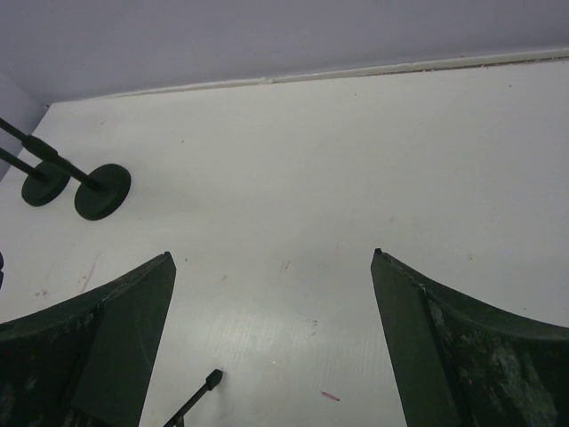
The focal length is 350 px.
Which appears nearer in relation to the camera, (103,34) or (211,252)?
(211,252)

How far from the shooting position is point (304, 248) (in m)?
0.436

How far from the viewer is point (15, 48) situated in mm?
713

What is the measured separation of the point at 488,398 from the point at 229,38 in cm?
61.3

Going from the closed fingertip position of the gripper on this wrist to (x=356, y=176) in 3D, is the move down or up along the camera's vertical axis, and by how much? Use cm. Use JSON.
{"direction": "up", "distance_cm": 7.1}

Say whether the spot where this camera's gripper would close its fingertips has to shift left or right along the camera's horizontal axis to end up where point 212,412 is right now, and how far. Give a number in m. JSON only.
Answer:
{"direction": "left", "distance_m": 0.075}

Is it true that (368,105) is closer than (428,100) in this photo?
No

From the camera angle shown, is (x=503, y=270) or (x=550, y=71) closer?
(x=503, y=270)

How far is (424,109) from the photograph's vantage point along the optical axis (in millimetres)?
472

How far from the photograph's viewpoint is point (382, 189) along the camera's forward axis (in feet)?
1.436

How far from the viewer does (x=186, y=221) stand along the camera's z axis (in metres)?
0.520

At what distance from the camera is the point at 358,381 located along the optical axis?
34.7cm

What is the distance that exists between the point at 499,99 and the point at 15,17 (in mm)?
824

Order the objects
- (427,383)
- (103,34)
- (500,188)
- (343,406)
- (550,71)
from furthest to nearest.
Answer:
(103,34) → (550,71) → (500,188) → (343,406) → (427,383)

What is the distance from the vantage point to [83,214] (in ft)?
1.942

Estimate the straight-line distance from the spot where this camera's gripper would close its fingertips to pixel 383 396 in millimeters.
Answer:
261

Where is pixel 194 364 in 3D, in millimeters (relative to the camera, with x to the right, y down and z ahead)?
(-110, 177, 413)

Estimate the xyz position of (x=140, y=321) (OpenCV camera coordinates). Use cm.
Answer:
(-4.8, 3.5, 11.4)

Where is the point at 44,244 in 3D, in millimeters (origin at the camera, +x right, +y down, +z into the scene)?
(-425, 50, 606)

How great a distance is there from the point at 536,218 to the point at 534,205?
15 mm

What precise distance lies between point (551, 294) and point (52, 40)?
2.908 ft

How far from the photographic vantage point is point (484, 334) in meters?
0.065

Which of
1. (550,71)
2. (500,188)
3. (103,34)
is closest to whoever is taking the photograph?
(500,188)

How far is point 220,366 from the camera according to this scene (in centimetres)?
40.1

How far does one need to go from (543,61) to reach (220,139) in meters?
0.469

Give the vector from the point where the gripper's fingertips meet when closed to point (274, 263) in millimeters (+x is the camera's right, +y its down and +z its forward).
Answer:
(-10, 41, 291)

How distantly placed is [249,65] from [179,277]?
0.380 metres
